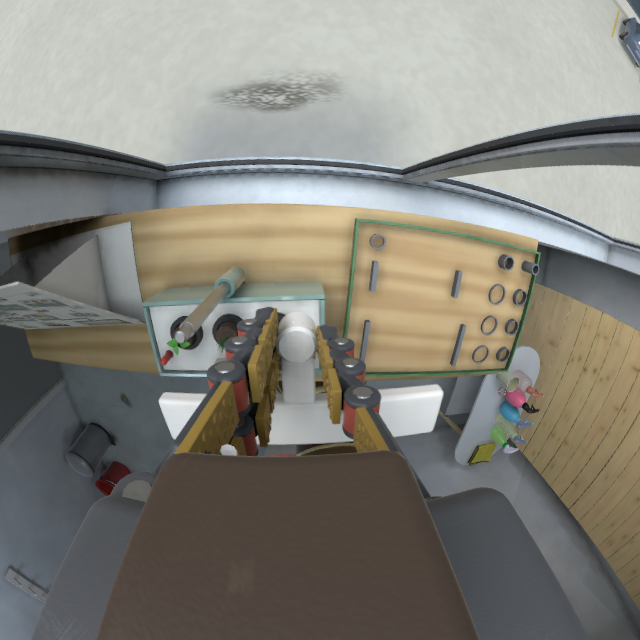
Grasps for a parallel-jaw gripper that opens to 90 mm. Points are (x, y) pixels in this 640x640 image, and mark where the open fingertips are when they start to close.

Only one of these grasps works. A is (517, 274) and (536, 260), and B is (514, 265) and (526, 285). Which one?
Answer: A

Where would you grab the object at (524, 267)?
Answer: [[524, 276], [529, 256]]

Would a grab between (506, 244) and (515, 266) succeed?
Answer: No

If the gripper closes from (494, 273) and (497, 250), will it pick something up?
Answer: No

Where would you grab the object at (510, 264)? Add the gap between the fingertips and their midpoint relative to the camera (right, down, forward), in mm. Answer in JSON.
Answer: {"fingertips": [[501, 273], [507, 249]], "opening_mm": 50, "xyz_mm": [361, -114, 463]}

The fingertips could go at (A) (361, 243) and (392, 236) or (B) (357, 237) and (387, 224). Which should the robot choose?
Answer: A

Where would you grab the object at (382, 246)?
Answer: [[375, 229], [377, 253]]

